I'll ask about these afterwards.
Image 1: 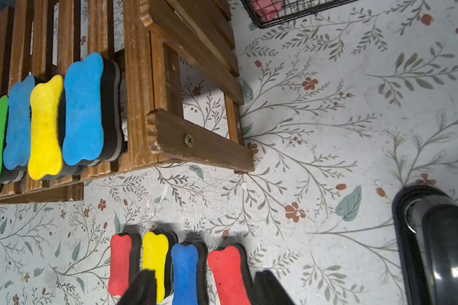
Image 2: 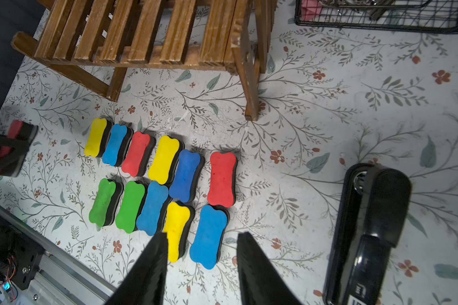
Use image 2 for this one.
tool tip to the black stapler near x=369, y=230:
17.6 centimetres
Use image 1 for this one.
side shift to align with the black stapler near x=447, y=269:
right by 14.8 centimetres
